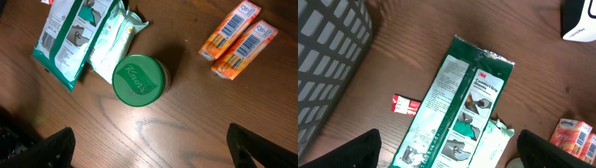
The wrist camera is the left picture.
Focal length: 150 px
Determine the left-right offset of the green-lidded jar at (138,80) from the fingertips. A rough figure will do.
12 mm to the left
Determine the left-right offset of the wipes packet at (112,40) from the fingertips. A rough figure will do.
60 mm to the left
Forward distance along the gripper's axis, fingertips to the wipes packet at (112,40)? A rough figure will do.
approx. 189 mm
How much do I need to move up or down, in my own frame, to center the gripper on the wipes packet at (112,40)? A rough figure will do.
31 mm up
